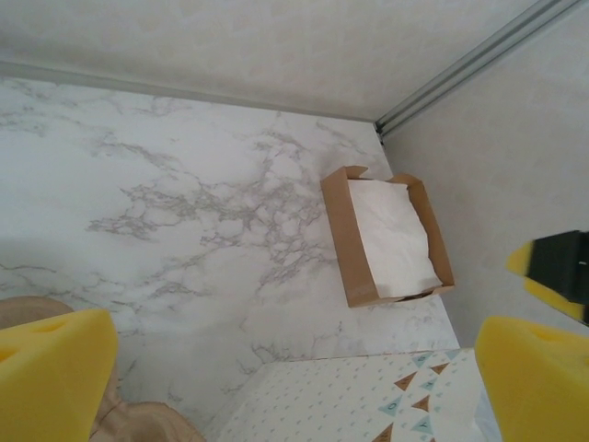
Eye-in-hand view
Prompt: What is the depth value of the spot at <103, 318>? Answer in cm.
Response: 8.9

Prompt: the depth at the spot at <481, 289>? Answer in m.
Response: 0.684

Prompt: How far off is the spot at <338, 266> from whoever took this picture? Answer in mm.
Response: 540

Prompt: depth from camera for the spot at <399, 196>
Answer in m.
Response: 0.654

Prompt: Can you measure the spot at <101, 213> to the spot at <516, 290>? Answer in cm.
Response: 66.8

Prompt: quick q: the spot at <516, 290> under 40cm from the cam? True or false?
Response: False.

